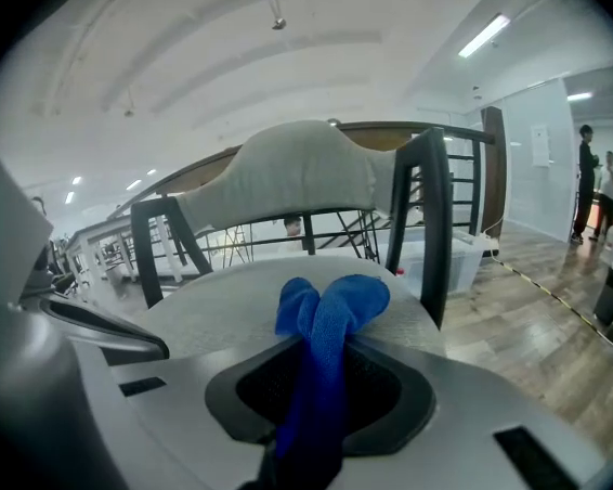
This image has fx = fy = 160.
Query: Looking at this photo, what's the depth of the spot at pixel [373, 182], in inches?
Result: ~12 in
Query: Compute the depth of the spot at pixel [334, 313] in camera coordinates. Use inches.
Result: ~4 in
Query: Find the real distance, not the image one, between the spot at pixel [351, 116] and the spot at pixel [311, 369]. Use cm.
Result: ~616 cm
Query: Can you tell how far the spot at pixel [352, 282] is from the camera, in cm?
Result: ~12 cm
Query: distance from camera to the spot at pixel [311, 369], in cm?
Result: ~8 cm
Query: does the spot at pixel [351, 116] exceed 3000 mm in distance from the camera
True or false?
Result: true
